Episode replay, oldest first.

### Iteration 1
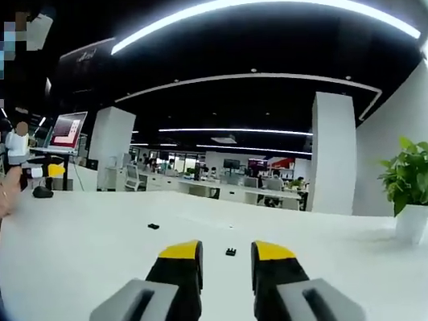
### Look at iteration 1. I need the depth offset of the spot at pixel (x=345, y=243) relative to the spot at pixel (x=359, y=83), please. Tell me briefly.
Just about -1.34 meters.


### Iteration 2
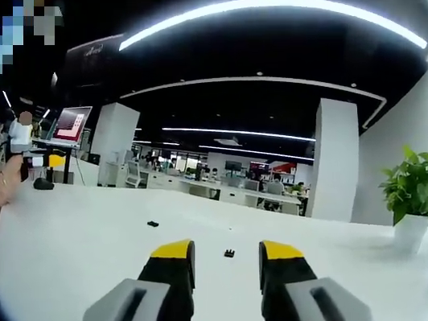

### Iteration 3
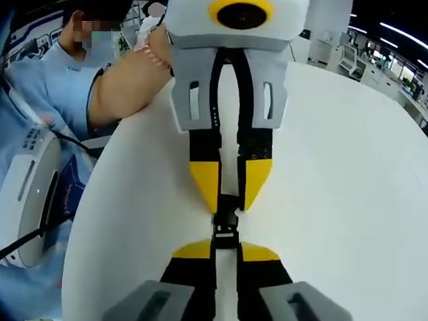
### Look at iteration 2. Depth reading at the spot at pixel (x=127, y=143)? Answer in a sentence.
The spot at pixel (x=127, y=143) sits about 4.43 meters away.

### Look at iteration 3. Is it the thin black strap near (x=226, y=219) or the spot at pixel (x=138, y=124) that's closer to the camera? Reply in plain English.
The thin black strap near (x=226, y=219), by the look of it.

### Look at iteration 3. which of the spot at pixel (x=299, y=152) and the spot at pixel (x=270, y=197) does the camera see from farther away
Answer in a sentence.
The spot at pixel (x=299, y=152), it's more distant.

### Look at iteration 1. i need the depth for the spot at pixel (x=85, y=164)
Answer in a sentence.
It's roughly 3.93 meters from the lens.

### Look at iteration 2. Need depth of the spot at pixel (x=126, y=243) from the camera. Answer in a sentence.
The camera is 0.27 meters from the spot at pixel (x=126, y=243).

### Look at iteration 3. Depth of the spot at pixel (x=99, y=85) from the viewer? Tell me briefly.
Approximately 0.20 meters.

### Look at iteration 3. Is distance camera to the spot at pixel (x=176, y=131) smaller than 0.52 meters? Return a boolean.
true

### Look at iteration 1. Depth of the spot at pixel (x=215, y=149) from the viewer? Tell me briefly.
Somewhere near 4.78 meters.

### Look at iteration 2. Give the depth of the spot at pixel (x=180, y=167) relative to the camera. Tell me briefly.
4.71 meters from the camera.

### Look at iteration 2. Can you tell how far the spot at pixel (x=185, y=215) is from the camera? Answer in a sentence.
That's 0.60 meters.

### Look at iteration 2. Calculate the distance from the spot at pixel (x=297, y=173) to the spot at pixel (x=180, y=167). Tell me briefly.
Best guess: 3.26 meters.

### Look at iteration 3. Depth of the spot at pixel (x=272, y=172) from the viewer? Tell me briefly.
0.17 meters or so.

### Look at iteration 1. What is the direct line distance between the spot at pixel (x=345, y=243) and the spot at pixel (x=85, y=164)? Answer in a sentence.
That's roughly 5.52 meters.

